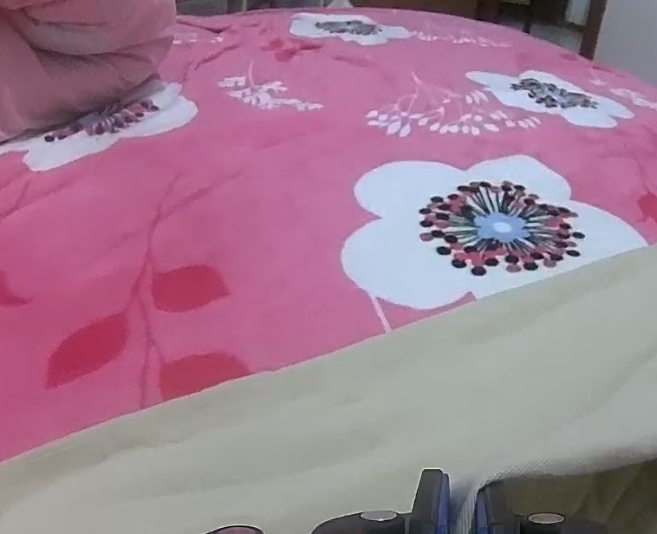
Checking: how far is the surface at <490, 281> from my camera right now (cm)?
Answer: I'd say 41.0 centimeters.
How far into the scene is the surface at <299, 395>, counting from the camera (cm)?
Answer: It's 28.9 centimeters away.
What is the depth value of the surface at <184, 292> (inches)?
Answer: 14.9 inches, roughly.
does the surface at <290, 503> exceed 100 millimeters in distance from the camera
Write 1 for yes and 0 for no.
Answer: 1
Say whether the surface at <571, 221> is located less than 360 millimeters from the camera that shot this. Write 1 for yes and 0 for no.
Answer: 0
